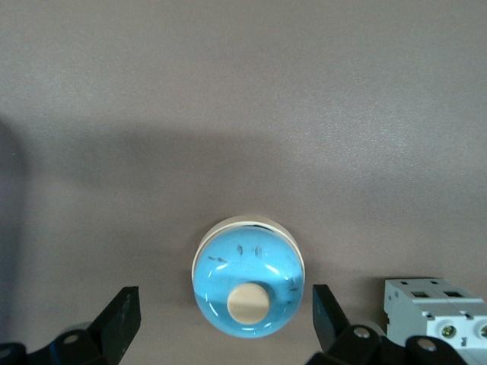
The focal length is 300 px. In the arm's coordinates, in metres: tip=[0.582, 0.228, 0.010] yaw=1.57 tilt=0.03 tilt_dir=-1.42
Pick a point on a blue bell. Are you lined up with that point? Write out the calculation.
Blue bell: pixel (248, 285)
Going straight down, the gripper lands at: (225, 290)
Gap right in the image: about 0.013 m
Gap up in the image: about 0.015 m
Image right, in the arm's axes = (cos(yaw), sin(yaw)) = (cos(1.57), sin(1.57)) = (0.001, 1.000)
Image up, in the arm's axes = (-sin(yaw), cos(yaw)) = (-1.000, 0.001)
Move = gap right * image right + gap up * image up = 0.013 * (0.001, 1.000) + 0.015 * (-1.000, 0.001) = (-0.015, 0.013) m
Goal = tip + move = (0.582, 0.228) + (-0.015, 0.013) = (0.567, 0.241) m
Distance to move = sqrt((-0.015)^2 + 0.013^2) = 0.01985 m
Lined up (within 0.02 m)? 0.01985 < 0.02, so yes
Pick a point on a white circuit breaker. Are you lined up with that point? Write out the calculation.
White circuit breaker: pixel (433, 311)
Going straight down, the gripper lands at: (225, 290)
Gap right in the image: about 0.101 m
Gap up in the image: about 0.001 m
Image right, in the arm's axes = (cos(yaw), sin(yaw)) = (cos(1.57), sin(1.57)) = (0.001, 1.000)
Image up, in the arm's axes = (-sin(yaw), cos(yaw)) = (-1.000, 0.001)
Move = gap right * image right + gap up * image up = 0.101 * (0.001, 1.000) + 0.001 * (-1.000, 0.001) = (-0.001, 0.101) m
Goal = tip + move = (0.582, 0.228) + (-0.001, 0.101) = (0.581, 0.329) m
Distance to move = sqrt((-0.001)^2 + 0.101^2) = 0.101 m
Lined up (within 0.02 m)? 0.101 >= 0.02, so no
